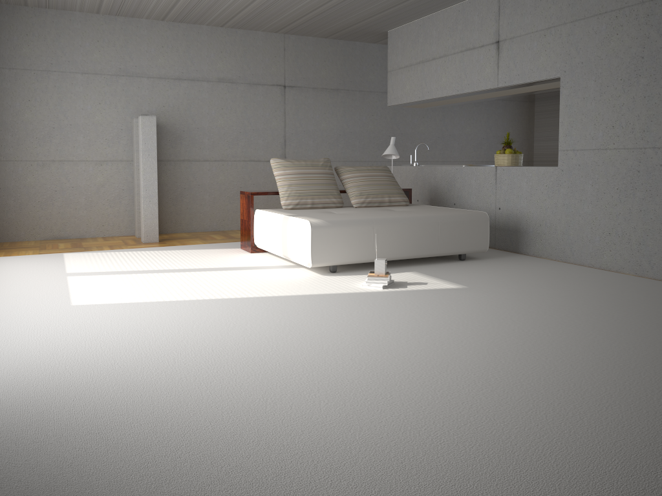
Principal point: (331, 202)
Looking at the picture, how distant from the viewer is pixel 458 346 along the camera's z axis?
3.27 meters

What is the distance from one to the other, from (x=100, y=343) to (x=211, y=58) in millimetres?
6228

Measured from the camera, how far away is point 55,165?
7.88 metres

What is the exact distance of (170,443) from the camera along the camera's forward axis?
2135 millimetres

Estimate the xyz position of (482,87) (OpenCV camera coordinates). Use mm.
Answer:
(1891, -1433, 7127)

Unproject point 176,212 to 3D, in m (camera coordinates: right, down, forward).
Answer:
(-2.33, 0.15, 8.64)

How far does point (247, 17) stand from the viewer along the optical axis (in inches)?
322

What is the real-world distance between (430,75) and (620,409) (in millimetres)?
6266

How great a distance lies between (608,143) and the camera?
5.55 m

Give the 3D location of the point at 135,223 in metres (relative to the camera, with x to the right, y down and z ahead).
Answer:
(-2.80, 0.31, 8.18)

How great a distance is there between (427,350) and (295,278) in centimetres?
219

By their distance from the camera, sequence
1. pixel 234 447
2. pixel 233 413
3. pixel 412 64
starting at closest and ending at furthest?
pixel 234 447
pixel 233 413
pixel 412 64

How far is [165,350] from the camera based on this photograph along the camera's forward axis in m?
3.20

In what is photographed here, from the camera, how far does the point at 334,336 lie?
3465 mm

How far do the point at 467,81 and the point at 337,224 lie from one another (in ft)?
10.4

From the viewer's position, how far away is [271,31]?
29.7 feet

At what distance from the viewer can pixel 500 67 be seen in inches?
269

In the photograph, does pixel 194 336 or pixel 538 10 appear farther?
pixel 538 10

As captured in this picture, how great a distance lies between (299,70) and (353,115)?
1.23 m

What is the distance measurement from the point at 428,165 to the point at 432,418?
6288 millimetres

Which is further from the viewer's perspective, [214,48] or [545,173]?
[214,48]

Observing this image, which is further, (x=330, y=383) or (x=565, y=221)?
(x=565, y=221)

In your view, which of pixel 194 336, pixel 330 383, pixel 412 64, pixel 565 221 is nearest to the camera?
pixel 330 383
